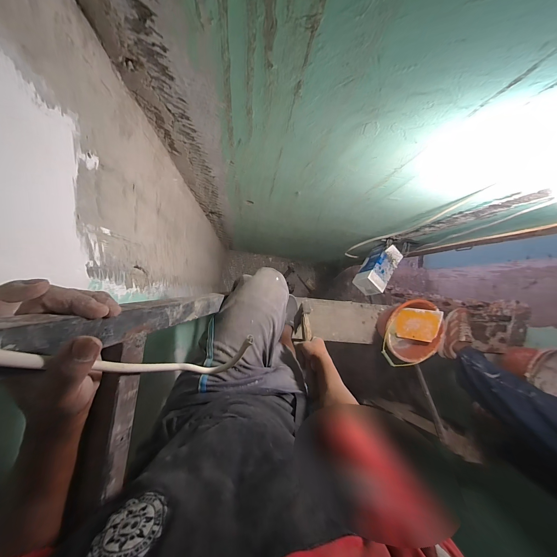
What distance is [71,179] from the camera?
1.037 ft

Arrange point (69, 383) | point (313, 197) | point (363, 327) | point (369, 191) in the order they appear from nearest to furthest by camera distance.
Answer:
point (69, 383), point (369, 191), point (313, 197), point (363, 327)

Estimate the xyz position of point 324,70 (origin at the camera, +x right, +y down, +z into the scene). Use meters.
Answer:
(0.061, -0.279, 0.335)

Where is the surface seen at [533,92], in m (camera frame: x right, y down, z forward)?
(0.333, -0.242, 0.326)

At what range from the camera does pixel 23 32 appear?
238 millimetres

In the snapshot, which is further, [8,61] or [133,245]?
[133,245]

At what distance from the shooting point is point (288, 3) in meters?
0.263

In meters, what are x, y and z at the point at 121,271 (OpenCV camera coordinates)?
(-0.298, -0.014, 0.472)

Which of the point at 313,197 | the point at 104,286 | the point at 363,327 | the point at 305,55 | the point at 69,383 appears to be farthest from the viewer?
the point at 363,327

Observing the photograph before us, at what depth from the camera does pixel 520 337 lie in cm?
172.5

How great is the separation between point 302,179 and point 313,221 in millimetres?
402

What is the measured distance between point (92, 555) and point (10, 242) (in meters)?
0.277

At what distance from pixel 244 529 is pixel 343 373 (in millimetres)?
2519

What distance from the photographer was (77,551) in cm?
18.8

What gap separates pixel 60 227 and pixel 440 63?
0.505m

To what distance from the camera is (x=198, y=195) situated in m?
0.922

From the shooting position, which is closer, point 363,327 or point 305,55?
point 305,55

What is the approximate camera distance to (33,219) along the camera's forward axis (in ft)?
0.879

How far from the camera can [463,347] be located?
1.295 m

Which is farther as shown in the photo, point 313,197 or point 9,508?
point 313,197

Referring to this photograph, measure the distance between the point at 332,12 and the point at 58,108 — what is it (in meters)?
0.321

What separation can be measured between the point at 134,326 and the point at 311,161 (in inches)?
19.49

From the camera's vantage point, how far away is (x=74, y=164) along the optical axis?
0.320 metres
